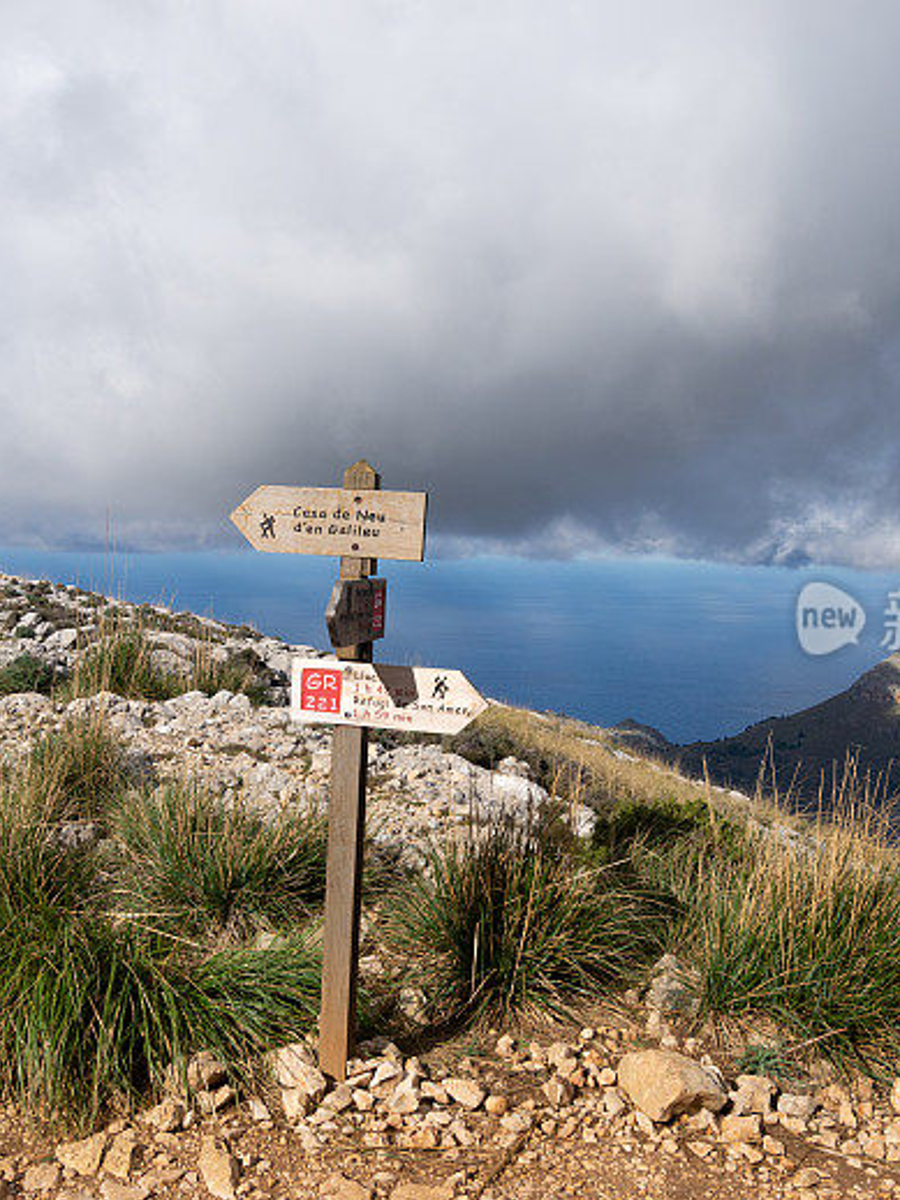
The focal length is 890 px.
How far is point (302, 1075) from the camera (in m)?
3.844
